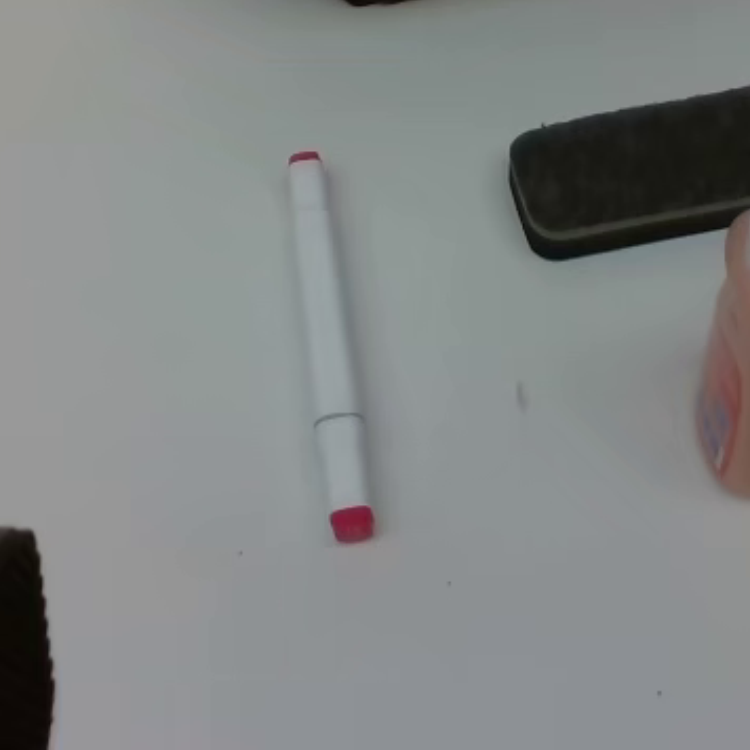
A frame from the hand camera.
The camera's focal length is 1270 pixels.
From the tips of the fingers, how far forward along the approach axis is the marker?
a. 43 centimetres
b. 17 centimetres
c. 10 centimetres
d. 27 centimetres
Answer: d. 27 centimetres
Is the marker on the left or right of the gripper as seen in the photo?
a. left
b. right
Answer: a. left
